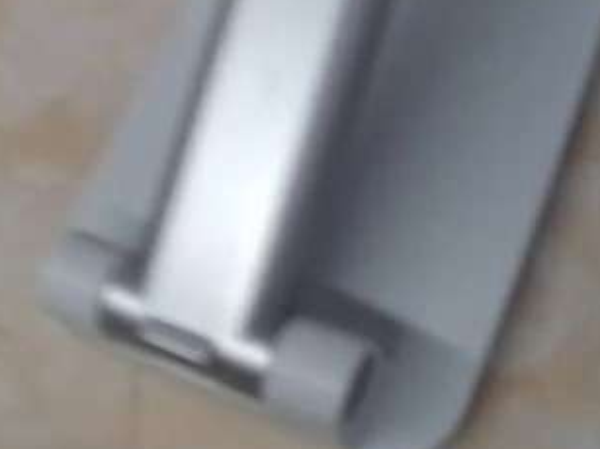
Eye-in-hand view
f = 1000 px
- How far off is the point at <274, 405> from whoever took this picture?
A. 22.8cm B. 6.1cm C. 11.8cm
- C.
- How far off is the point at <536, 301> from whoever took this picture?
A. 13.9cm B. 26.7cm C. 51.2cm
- A.
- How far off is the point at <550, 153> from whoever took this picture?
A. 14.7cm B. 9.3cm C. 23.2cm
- A.
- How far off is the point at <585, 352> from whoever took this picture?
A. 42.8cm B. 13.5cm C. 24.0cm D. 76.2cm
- B.
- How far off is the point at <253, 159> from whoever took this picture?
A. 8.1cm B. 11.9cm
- B.
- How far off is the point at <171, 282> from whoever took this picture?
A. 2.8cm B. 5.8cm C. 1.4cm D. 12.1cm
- D.
